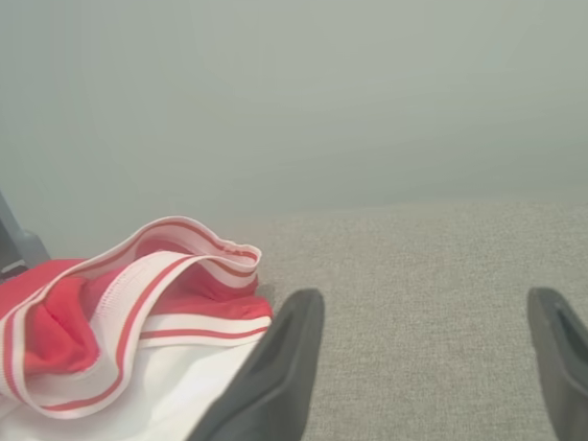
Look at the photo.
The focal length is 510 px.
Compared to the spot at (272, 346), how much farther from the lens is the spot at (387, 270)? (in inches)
About 9.2 inches.
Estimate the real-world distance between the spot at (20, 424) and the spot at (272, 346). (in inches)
About 7.9 inches.
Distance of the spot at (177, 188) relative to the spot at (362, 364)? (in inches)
About 23.6 inches.
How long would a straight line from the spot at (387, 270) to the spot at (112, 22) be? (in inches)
About 21.4 inches.
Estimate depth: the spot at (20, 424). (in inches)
About 9.6 inches.
